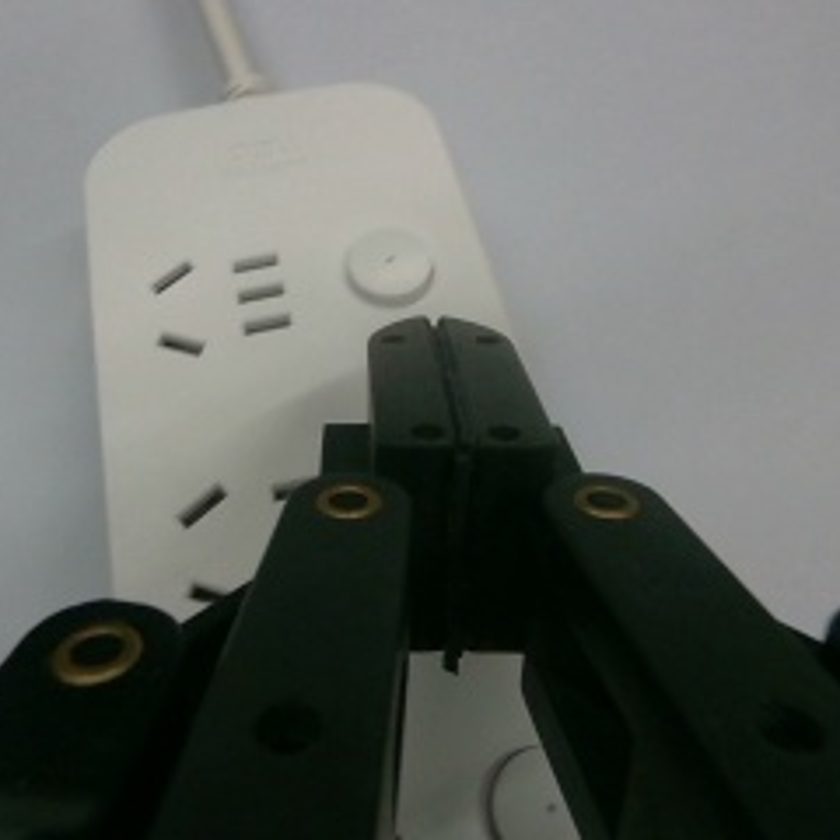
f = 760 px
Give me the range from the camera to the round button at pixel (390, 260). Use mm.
131
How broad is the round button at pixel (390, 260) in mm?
14
